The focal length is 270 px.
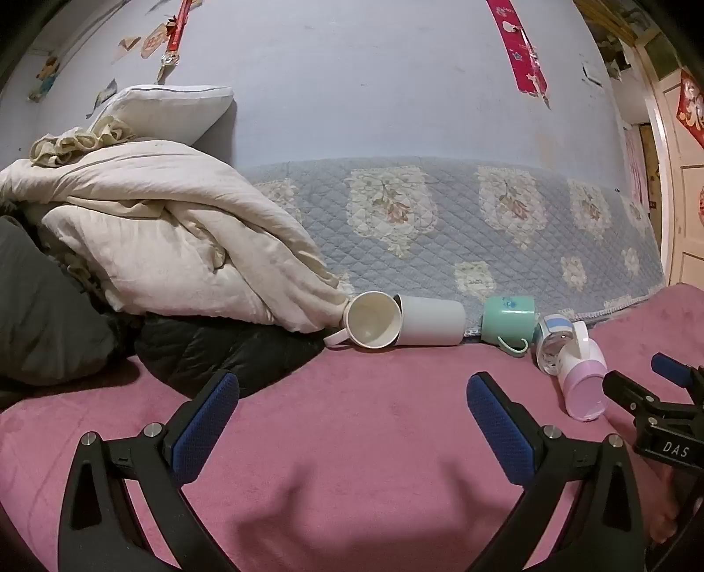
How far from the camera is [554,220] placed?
506 mm

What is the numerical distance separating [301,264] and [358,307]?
10.1cm

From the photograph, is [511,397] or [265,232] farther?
[265,232]

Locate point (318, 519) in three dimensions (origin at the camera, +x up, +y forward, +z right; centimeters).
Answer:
(-14.5, 12.9, -2.0)

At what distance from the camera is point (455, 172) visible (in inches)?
20.69

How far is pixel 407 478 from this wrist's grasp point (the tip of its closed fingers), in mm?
115

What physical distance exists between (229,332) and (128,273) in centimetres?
13.6

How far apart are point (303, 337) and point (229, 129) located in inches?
24.76

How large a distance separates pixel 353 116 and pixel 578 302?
0.717m

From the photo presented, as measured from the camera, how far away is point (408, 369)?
1.095 feet

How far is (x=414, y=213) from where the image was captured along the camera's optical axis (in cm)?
53.9

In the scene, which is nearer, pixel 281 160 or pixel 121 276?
pixel 121 276

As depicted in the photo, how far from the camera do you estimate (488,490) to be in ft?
0.459

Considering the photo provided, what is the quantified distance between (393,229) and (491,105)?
491mm

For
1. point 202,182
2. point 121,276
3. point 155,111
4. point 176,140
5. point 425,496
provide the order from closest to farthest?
1. point 425,496
2. point 121,276
3. point 202,182
4. point 155,111
5. point 176,140

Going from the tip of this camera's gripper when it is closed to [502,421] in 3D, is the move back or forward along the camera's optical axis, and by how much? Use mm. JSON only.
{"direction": "back", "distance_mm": 57}

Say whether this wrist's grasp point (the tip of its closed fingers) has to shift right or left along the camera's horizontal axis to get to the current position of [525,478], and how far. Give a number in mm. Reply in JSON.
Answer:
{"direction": "right", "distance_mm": 51}

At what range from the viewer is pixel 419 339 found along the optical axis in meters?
0.391

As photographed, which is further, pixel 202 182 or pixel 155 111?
pixel 155 111

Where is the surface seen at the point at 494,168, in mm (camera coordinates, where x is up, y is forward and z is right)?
(294, 516, 336)

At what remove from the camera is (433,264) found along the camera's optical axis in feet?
1.741

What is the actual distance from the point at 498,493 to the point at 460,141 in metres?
0.718

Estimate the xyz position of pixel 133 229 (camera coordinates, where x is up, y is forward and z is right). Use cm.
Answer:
(7.5, 23.2, -25.0)

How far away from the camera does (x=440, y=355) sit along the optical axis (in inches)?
14.73

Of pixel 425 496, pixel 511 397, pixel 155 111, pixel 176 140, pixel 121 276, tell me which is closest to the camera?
pixel 425 496

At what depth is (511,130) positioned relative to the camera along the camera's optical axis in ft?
1.806

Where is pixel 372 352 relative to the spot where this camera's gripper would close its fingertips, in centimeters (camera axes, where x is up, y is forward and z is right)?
(-4.9, 25.6, 3.2)
